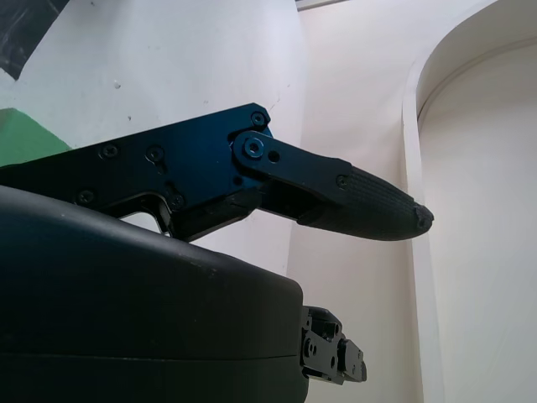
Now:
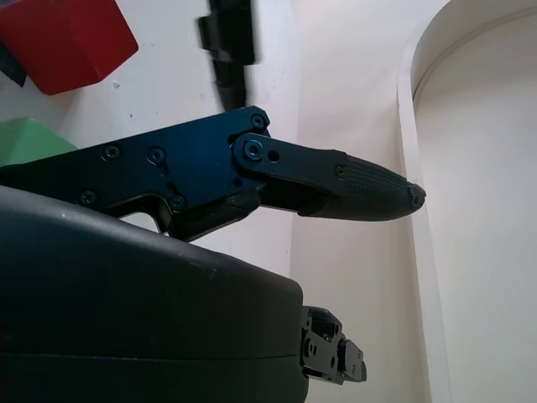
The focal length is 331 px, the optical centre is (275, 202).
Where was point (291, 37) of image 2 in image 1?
[299, 51]
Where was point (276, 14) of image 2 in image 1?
[285, 28]
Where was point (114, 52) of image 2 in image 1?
moved
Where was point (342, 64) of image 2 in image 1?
[348, 81]
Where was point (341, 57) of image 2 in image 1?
[347, 74]
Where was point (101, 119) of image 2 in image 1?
[98, 119]
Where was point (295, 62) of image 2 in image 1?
[302, 76]
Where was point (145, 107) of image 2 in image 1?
[145, 110]
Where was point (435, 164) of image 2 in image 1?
[437, 185]
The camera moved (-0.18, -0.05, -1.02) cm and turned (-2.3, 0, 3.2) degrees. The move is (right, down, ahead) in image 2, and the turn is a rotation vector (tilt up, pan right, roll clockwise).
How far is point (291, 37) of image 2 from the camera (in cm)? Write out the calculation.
In image 1: (299, 51)
Lens distortion: small
Corrected for the turn = (299, 51) rotated by (2.3, 0, -3.2) degrees = (290, 34)
Shift in y = 34 − 37 = -3 px, too small to triangulate
Estimated depth ≈ 74.1 cm
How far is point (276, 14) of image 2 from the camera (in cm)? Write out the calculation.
In image 1: (285, 28)
Lens distortion: small
Corrected for the turn = (285, 28) rotated by (2.3, 0, -3.2) degrees = (275, 10)
Shift in y = 10 − 14 = -4 px, too small to triangulate
Estimated depth ≈ 64.6 cm
